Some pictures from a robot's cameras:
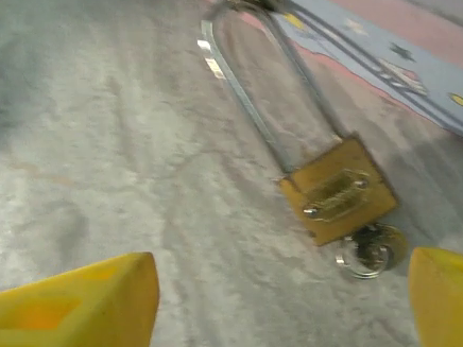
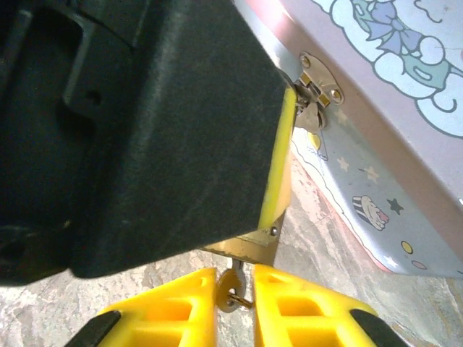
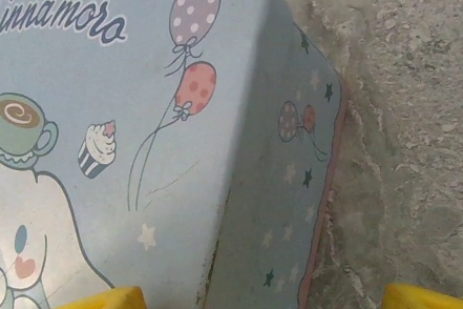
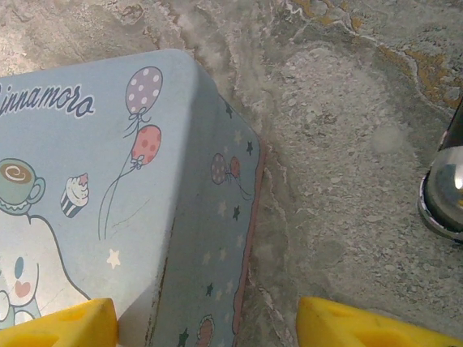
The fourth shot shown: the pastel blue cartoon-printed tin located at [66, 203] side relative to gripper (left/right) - Left
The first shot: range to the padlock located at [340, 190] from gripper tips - 4 centimetres
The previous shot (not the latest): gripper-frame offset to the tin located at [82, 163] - 5 centimetres left / 2 centimetres up / 3 centimetres forward
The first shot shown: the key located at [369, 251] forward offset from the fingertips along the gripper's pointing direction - 3 centimetres
